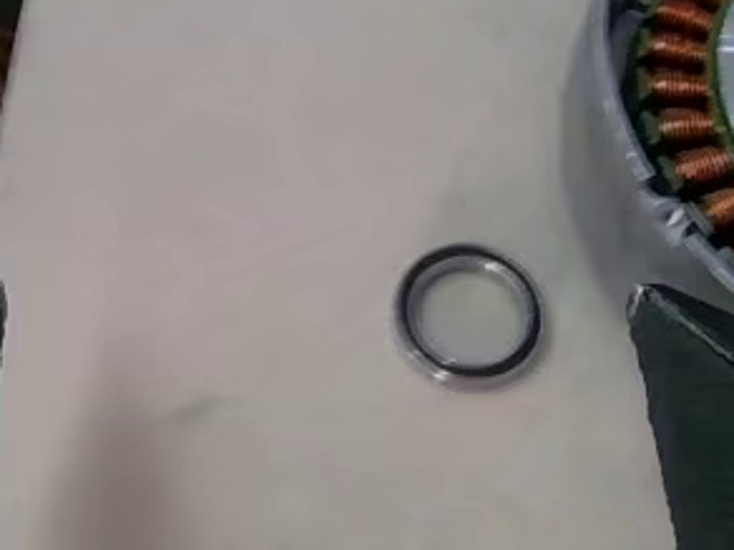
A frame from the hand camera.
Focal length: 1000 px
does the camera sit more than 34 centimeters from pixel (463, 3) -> No.
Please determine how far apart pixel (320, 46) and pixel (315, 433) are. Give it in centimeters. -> That's roughly 6.2 centimeters.
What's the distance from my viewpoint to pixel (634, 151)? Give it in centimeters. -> It's roughly 12.5 centimeters from the lens.
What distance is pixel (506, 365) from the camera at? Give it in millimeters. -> Roughly 135 millimeters from the viewpoint.
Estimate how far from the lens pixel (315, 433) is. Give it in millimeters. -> 131 millimeters or so.
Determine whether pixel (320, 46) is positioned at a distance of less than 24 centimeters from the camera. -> Yes.
